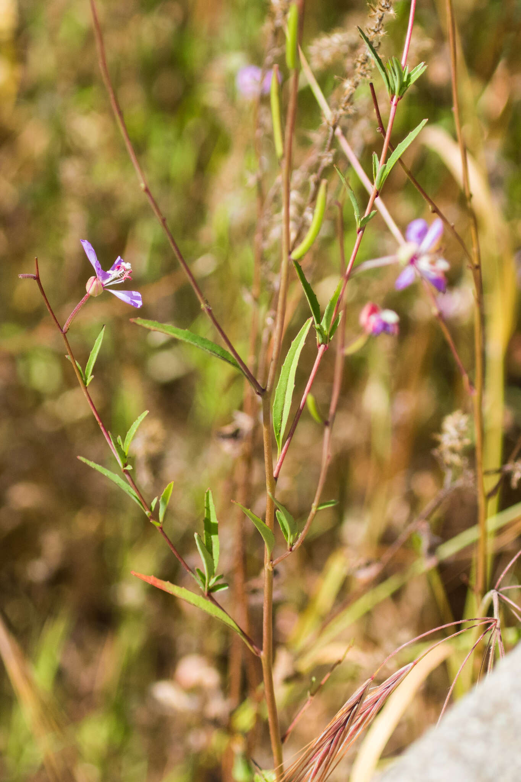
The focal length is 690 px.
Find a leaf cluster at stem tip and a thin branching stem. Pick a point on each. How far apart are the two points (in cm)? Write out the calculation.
Leaf cluster at stem tip: pixel (209, 550), depth: about 14.8 cm
Thin branching stem: pixel (119, 458), depth: about 14.1 cm
Gap in the image plane: about 2.7 cm
Depth gap = 14.8 - 14.1 = 0.7 cm
Total distance = sqrt(gap in the image plane^2 + depth gap^2) = sqrt(2.7^2 + 0.7^2) = 2.8 cm
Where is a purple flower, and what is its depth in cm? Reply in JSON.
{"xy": [422, 255], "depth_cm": 17.3}
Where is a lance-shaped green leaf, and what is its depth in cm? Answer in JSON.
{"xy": [287, 385], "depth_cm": 13.5}
